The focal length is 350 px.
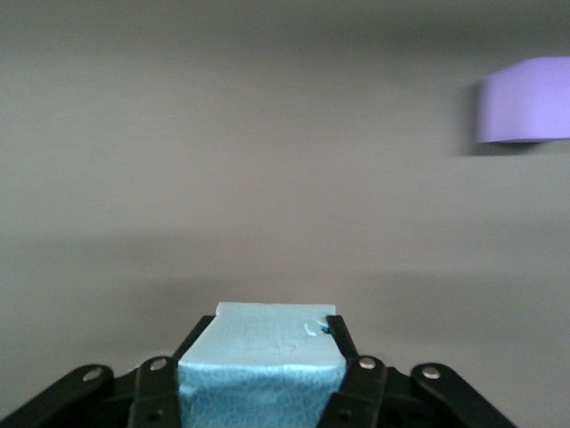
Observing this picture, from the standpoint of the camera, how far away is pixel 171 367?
0.115 m

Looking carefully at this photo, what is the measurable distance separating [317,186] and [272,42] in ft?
0.450

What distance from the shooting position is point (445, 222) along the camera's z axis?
1.096ft

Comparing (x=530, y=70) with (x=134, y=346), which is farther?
(x=134, y=346)

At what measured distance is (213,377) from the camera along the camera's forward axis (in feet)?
0.354

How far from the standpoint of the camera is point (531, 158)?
0.325 meters

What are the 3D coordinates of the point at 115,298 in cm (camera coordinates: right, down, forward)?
(-17.4, 8.4, 34.6)

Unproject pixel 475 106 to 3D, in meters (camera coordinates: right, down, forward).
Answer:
(0.175, -0.101, 0.318)

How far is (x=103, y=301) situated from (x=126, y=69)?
227 millimetres

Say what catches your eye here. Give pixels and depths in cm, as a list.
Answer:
- blue block [260,369]: 10.7 cm

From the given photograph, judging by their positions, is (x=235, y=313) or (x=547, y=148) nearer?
(x=235, y=313)

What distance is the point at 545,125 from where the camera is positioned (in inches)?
10.36

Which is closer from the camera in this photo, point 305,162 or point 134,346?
point 305,162

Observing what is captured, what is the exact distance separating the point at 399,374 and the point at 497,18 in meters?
0.336

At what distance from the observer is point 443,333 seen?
35.1 cm

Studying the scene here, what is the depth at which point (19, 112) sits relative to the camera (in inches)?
12.60

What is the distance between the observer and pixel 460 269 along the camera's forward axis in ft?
1.119

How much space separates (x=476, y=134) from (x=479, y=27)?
95mm
